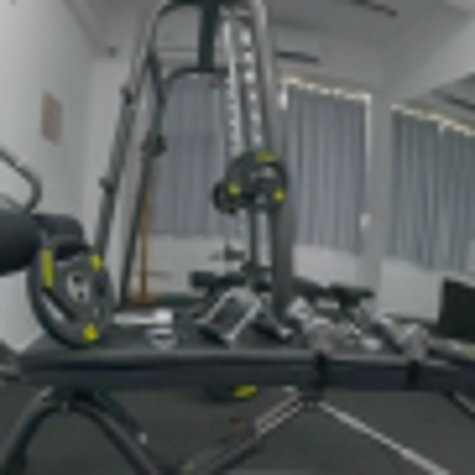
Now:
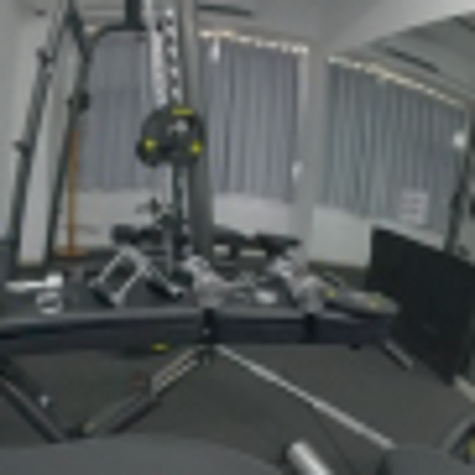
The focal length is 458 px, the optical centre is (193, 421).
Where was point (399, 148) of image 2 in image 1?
[461, 198]
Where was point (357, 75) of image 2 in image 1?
[419, 124]
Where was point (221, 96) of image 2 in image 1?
[291, 145]
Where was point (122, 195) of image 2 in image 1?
[195, 242]
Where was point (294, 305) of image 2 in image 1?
[399, 351]
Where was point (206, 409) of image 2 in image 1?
[290, 457]
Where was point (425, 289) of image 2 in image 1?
out of view
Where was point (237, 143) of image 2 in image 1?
[307, 193]
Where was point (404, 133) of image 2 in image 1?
[466, 182]
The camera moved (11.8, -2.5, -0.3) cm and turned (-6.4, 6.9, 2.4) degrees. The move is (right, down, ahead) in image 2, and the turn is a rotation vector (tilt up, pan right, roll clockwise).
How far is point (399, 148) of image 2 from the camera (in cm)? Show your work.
In image 1: (461, 198)
Lens distortion: too large to triangulate
Estimated depth ≈ 415.0 cm
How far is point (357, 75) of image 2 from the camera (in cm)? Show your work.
In image 1: (419, 124)
Lens distortion: too large to triangulate
Estimated depth ≈ 365.6 cm
